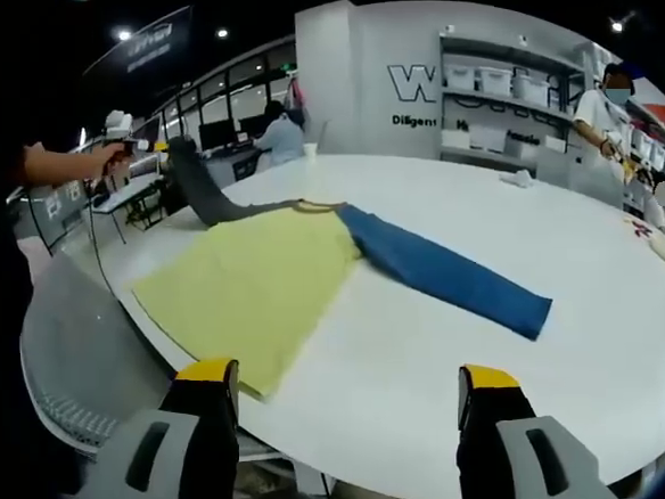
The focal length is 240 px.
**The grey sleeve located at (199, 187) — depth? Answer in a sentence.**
I'd say 1.7 ft.

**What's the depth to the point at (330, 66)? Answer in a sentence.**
It's 7.1 ft away.

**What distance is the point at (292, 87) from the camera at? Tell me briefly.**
Roughly 7.7 ft.

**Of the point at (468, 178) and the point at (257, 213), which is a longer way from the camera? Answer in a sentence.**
The point at (468, 178) is more distant.

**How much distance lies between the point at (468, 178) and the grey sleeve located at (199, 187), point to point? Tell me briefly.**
About 2.8 ft, straight-line.

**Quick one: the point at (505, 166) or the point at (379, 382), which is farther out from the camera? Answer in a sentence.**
I'd go with the point at (505, 166).

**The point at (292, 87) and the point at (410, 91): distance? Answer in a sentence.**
That's roughly 4.5 ft.

